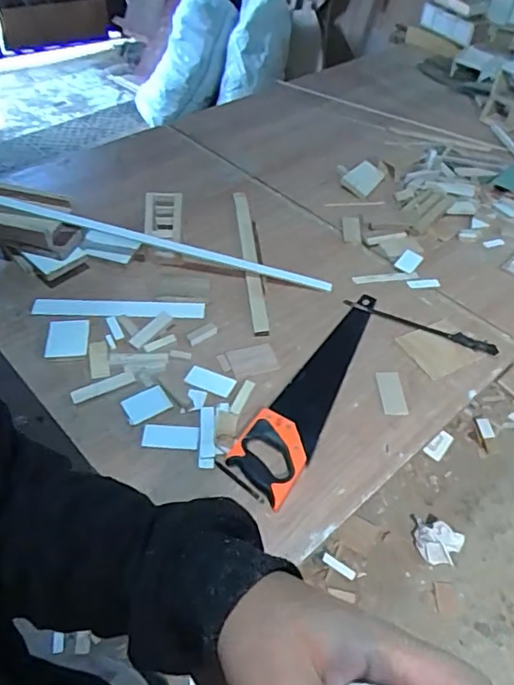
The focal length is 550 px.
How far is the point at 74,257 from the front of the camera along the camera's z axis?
1.230m

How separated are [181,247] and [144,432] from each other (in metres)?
0.467

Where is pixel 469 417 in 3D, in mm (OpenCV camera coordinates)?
(736, 260, 1911)

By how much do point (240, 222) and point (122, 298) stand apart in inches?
15.62

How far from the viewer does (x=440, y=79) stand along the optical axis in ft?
6.952

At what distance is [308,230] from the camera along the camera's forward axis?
55.09 inches

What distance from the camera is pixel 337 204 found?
1.507 meters

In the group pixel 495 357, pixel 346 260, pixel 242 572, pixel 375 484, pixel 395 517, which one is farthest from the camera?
pixel 395 517

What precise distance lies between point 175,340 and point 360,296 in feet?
1.352

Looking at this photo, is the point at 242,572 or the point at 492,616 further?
the point at 492,616

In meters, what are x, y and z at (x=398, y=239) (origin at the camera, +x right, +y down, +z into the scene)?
(0.345, -0.249, 1.338)

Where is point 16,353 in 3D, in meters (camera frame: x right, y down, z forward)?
(-0.466, 0.022, 1.067)

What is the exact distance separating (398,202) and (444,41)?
116.5 centimetres

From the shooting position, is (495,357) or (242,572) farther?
(495,357)

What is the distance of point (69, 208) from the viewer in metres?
1.219

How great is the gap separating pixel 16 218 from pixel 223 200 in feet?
1.710

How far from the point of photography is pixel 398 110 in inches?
75.27

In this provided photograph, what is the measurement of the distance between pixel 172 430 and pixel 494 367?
2.051 feet

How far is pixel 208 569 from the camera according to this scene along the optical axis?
281 mm

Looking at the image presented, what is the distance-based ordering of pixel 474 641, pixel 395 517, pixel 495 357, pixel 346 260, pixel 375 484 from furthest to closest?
pixel 395 517, pixel 474 641, pixel 346 260, pixel 495 357, pixel 375 484

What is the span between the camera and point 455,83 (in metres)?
2.106

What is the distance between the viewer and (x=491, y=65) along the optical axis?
2046 millimetres
